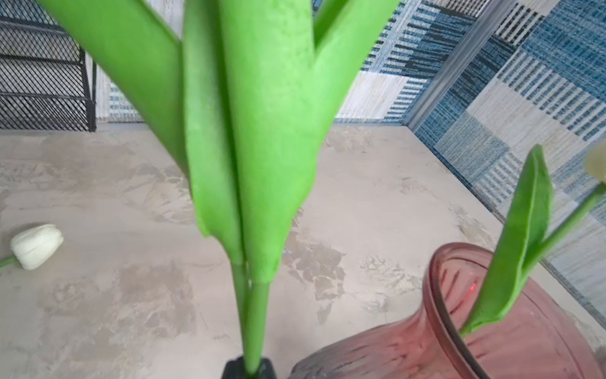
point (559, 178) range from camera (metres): 0.741
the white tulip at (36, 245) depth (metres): 0.272
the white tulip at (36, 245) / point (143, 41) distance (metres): 0.322
